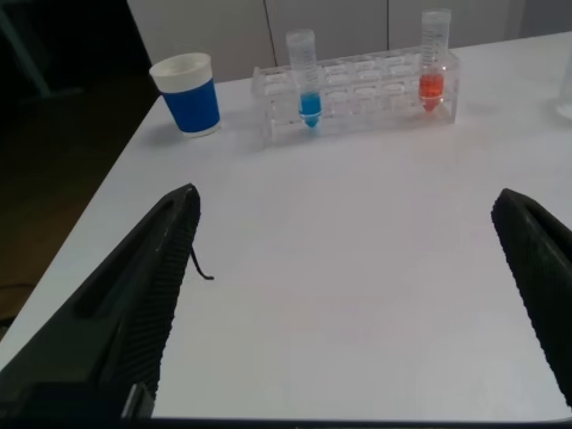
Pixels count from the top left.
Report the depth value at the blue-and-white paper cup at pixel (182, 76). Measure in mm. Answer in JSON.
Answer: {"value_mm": 466}
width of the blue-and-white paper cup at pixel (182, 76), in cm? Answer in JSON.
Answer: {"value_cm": 6.3}
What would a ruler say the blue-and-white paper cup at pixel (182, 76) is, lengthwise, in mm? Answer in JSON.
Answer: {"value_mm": 106}
